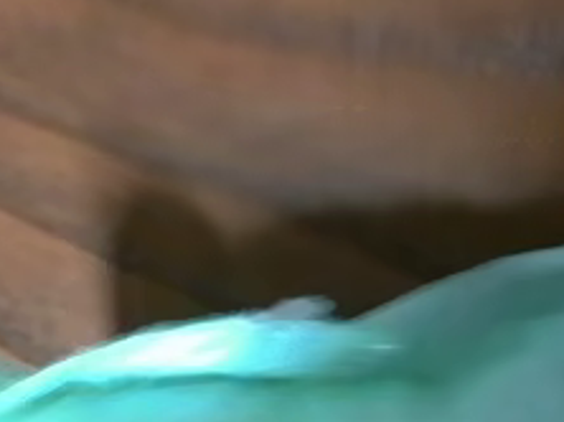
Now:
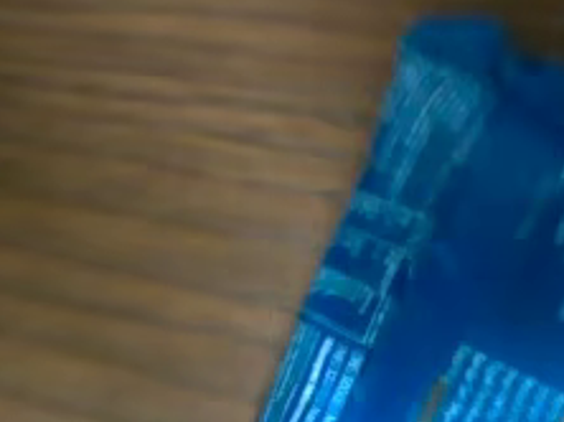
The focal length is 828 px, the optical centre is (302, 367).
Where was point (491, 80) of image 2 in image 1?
out of view
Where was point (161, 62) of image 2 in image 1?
out of view
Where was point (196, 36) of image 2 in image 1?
out of view
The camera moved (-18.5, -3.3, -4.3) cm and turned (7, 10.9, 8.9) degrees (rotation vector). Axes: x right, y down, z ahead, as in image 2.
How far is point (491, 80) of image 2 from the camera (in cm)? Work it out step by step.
Same point in image 1: out of view, so can't triangulate
Estimated depth: about 13.9 cm
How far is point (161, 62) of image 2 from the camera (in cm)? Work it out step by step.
Same point in image 1: out of view, so can't triangulate
Estimated depth: about 17.1 cm
